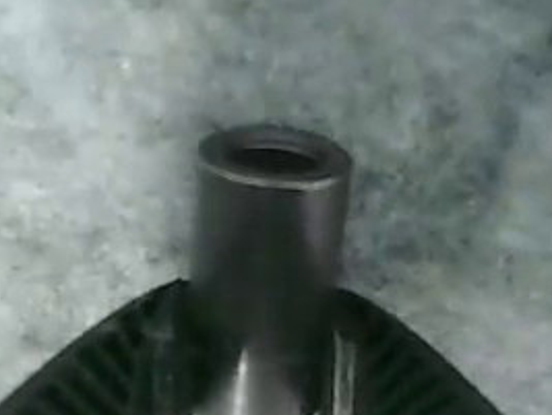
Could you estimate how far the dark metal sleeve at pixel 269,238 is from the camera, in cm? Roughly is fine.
Approx. 11 cm

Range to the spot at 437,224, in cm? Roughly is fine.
Approx. 12 cm

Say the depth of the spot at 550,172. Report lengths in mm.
Approx. 117 mm

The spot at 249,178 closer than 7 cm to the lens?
No

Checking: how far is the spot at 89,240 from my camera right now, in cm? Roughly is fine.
Approx. 13 cm

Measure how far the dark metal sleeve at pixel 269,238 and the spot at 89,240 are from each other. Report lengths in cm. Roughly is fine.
Approx. 3 cm

